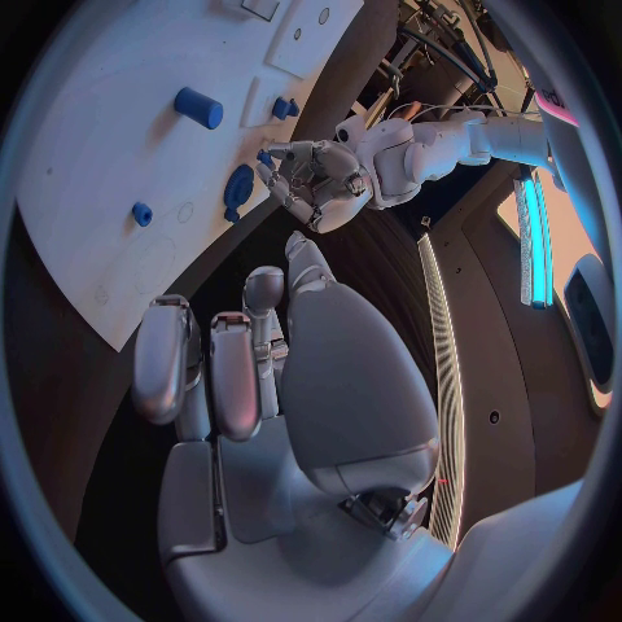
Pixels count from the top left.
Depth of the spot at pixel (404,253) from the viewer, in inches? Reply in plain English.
The spot at pixel (404,253) has a depth from the camera of 81.2in.
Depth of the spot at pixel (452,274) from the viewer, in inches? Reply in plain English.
The spot at pixel (452,274) has a depth from the camera of 78.4in.
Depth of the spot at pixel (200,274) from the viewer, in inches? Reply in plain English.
The spot at pixel (200,274) has a depth from the camera of 11.7in.
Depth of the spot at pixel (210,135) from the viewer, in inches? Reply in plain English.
The spot at pixel (210,135) has a depth from the camera of 5.1in.
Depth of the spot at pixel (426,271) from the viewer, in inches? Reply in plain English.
The spot at pixel (426,271) has a depth from the camera of 94.0in.
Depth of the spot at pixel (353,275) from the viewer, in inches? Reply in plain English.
The spot at pixel (353,275) has a depth from the camera of 45.0in.
